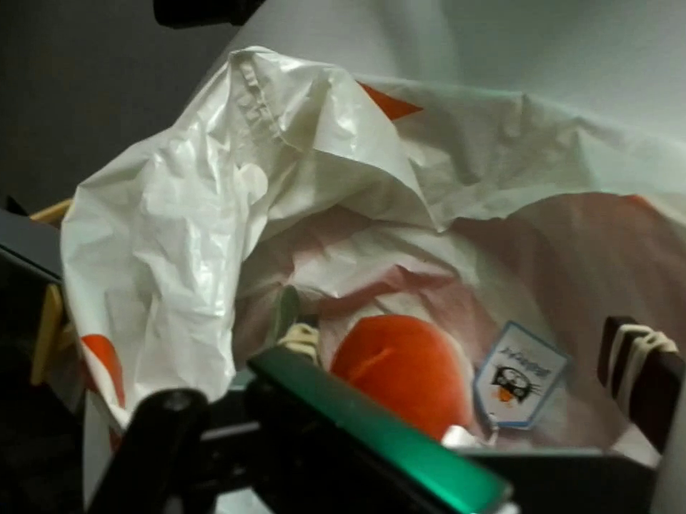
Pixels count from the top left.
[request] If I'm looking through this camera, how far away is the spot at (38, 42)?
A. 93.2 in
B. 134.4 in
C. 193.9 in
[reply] A. 93.2 in
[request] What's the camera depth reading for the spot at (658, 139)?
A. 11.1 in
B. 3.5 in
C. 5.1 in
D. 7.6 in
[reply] D. 7.6 in
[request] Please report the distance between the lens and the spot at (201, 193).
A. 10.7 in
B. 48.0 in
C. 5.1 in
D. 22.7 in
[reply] A. 10.7 in
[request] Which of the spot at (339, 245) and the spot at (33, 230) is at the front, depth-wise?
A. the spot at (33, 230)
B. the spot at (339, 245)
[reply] B. the spot at (339, 245)
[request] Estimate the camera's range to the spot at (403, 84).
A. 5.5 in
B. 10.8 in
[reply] B. 10.8 in
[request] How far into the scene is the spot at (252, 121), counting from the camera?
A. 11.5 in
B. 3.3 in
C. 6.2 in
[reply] A. 11.5 in
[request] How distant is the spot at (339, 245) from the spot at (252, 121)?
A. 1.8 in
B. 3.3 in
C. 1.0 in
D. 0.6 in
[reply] B. 3.3 in
